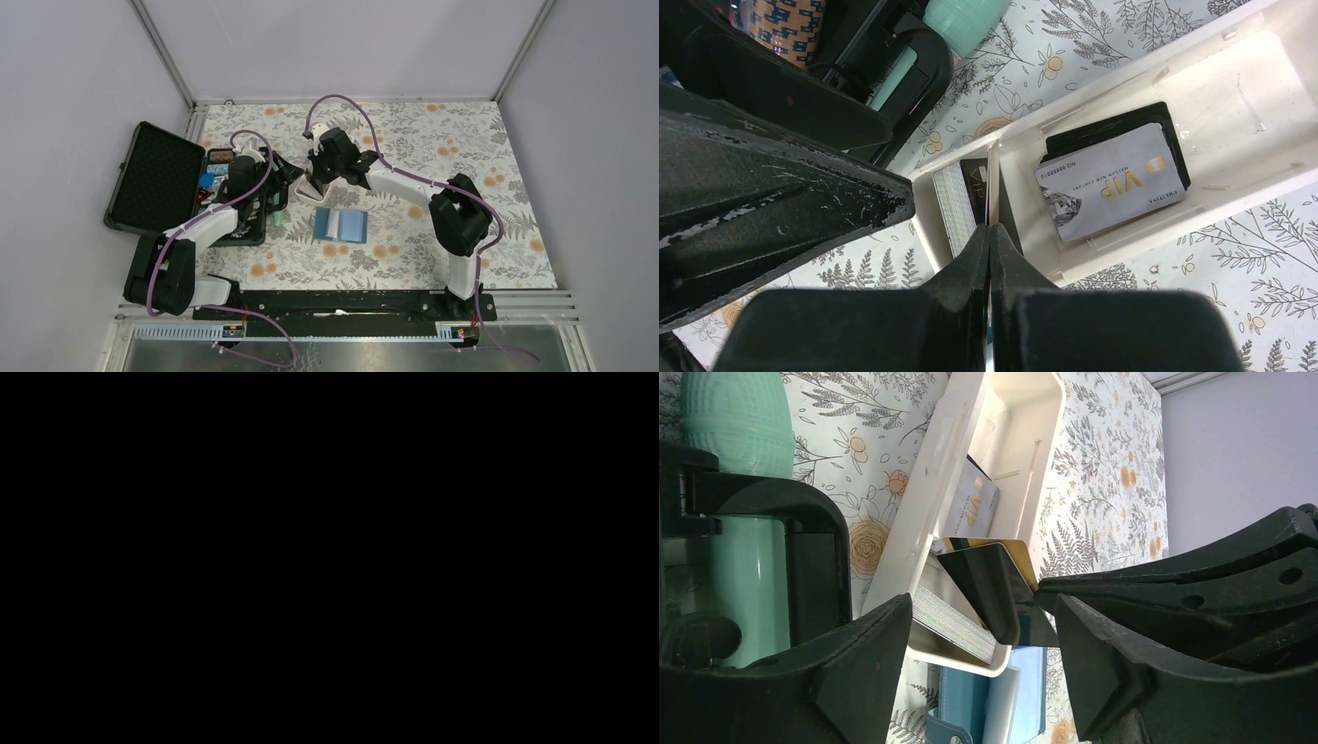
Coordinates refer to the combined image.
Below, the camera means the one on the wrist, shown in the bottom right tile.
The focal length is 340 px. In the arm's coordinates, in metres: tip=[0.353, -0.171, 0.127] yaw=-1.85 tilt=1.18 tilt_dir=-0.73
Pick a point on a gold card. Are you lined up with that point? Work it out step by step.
Gold card: at (1018, 554)
Where the gripper would land if lowered vertically: (862, 601)
Error right in the picture: about 0.032 m
Error up in the picture: about 0.025 m
Picture right, in the arm's axes = (cos(yaw), sin(yaw)) = (cos(-1.85), sin(-1.85)) = (-0.276, -0.961)
Picture up, in the arm's axes = (-sin(yaw), cos(yaw)) = (0.961, -0.276)
Move = error right * picture right + error up * picture up = 0.032 * (-0.276, -0.961) + 0.025 * (0.961, -0.276) = (0.015, -0.038) m
Goal = tip + move = (0.353, -0.171) + (0.015, -0.038) = (0.368, -0.209) m
Length of the move = sqrt(0.015^2 + (-0.038)^2) = 0.041 m
Lined up (within 0.02 m)? 0.041 >= 0.02, so no
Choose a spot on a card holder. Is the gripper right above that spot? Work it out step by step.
Card holder: at (966, 705)
Where the gripper would land if lowered vertically: (862, 601)
Error right in the picture: about 0.088 m
Error up in the picture: about -0.087 m
Picture right, in the arm's axes = (cos(yaw), sin(yaw)) = (cos(-1.85), sin(-1.85)) = (-0.276, -0.961)
Picture up, in the arm's axes = (-sin(yaw), cos(yaw)) = (0.961, -0.276)
Move = error right * picture right + error up * picture up = 0.088 * (-0.276, -0.961) + (-0.087) * (0.961, -0.276) = (-0.108, -0.061) m
Goal = tip + move = (0.353, -0.171) + (-0.108, -0.061) = (0.245, -0.232) m
Length of the move = sqrt((-0.108)^2 + (-0.061)^2) = 0.124 m
Lined up (within 0.02 m)? 0.124 >= 0.02, so no
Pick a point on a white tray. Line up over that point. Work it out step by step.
White tray: at (916, 519)
Where the gripper would land if lowered vertically: (862, 601)
Error right in the picture: about 0.015 m
Error up in the picture: about 0.053 m
Picture right, in the arm's axes = (cos(yaw), sin(yaw)) = (cos(-1.85), sin(-1.85)) = (-0.276, -0.961)
Picture up, in the arm's axes = (-sin(yaw), cos(yaw)) = (0.961, -0.276)
Move = error right * picture right + error up * picture up = 0.015 * (-0.276, -0.961) + 0.053 * (0.961, -0.276) = (0.047, -0.029) m
Goal = tip + move = (0.353, -0.171) + (0.047, -0.029) = (0.400, -0.200) m
Length of the move = sqrt(0.047^2 + (-0.029)^2) = 0.055 m
Lined up before the move (within 0.02 m)? 0.055 >= 0.02, so no
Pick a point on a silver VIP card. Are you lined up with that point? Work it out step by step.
Silver VIP card: at (974, 508)
Where the gripper would land if lowered vertically: (862, 601)
Error right in the picture: about 0.086 m
Error up in the picture: about 0.078 m
Picture right, in the arm's axes = (cos(yaw), sin(yaw)) = (cos(-1.85), sin(-1.85)) = (-0.276, -0.961)
Picture up, in the arm's axes = (-sin(yaw), cos(yaw)) = (0.961, -0.276)
Move = error right * picture right + error up * picture up = 0.086 * (-0.276, -0.961) + 0.078 * (0.961, -0.276) = (0.051, -0.104) m
Goal = tip + move = (0.353, -0.171) + (0.051, -0.104) = (0.404, -0.275) m
Length of the move = sqrt(0.051^2 + (-0.104)^2) = 0.116 m
Lined up (within 0.02 m)? 0.116 >= 0.02, so no
